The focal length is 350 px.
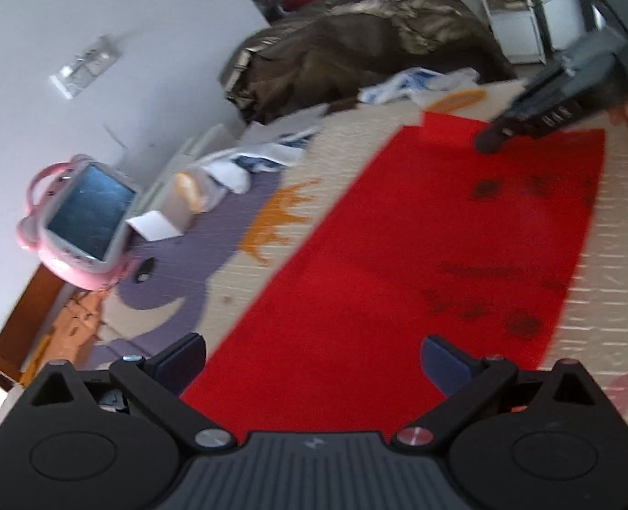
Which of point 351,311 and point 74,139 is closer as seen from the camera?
point 351,311

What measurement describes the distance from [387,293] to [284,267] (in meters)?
0.103

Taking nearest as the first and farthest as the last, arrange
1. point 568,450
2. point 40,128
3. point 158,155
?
1. point 568,450
2. point 40,128
3. point 158,155

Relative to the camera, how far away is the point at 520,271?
7.10 inches

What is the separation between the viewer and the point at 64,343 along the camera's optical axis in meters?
0.463

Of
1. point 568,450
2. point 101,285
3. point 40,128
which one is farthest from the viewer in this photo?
point 40,128

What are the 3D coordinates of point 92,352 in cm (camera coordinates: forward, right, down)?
(38.8, -30.4, 13.4)

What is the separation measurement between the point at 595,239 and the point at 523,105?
11.3 cm

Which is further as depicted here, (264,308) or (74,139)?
(74,139)

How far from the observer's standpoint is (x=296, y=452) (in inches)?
2.21

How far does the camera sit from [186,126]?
871 mm

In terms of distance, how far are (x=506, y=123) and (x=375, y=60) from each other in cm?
47.6

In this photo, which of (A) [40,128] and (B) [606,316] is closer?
(B) [606,316]

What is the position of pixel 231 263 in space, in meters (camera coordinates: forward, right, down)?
(0.343, -0.084, 0.009)

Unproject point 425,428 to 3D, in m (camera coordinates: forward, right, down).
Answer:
(0.063, 0.023, 0.036)

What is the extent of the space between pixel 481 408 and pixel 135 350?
0.368 meters

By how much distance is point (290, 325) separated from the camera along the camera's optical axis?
242 millimetres

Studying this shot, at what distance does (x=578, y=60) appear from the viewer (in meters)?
0.161

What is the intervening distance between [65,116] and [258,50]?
1.564 ft

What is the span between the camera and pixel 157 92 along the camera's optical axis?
0.789m

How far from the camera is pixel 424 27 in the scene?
0.483 m

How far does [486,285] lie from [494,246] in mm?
30

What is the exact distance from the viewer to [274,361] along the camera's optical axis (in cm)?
22.7
